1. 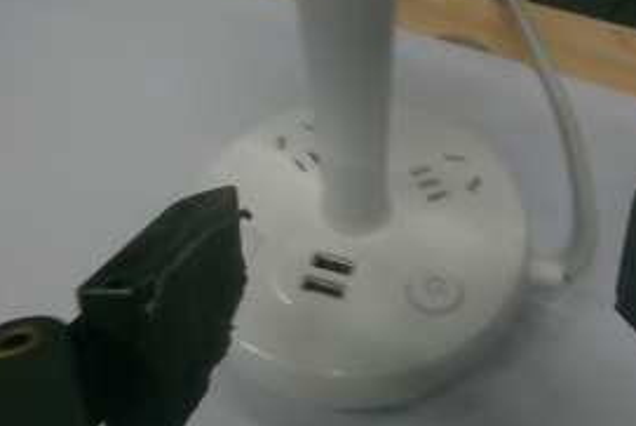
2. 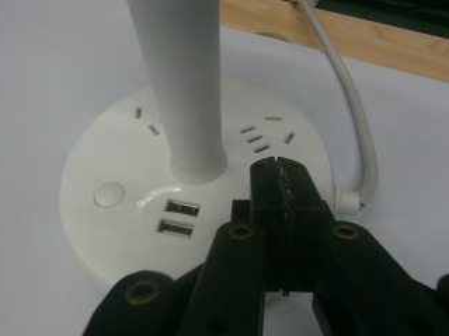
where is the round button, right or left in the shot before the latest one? right
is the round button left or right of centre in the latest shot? left
